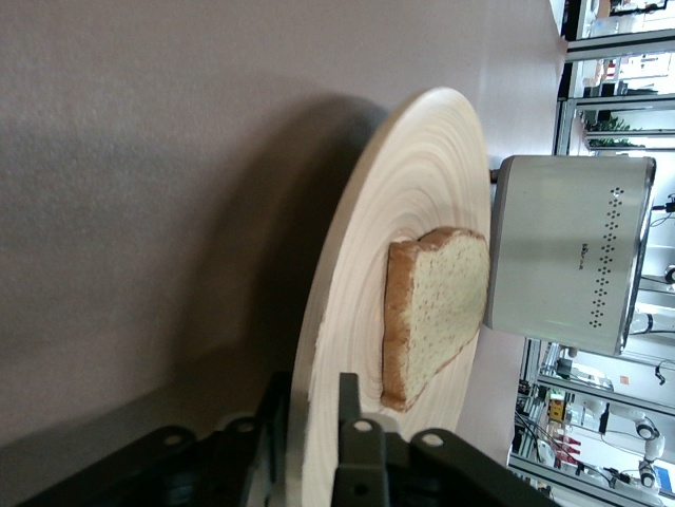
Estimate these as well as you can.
point (x=387, y=144) depth: 173 mm
the bread observed depth: 280 mm
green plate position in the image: green plate not visible
